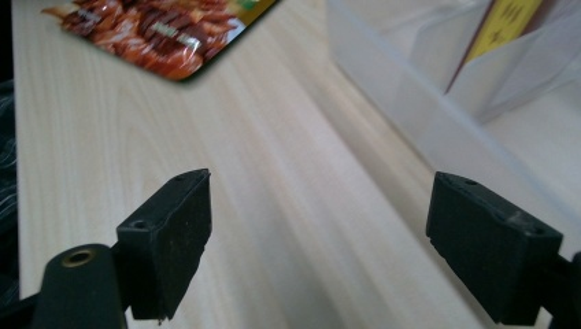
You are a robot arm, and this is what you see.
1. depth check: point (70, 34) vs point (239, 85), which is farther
point (70, 34)
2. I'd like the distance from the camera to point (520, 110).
about 18.0 centimeters
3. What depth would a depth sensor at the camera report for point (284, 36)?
about 23.1 centimeters
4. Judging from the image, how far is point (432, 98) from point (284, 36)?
about 14.3 centimeters
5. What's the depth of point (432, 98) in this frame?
about 12.6 centimeters
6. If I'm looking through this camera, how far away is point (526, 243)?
about 6.2 centimeters
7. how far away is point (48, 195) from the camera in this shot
about 16.9 centimeters
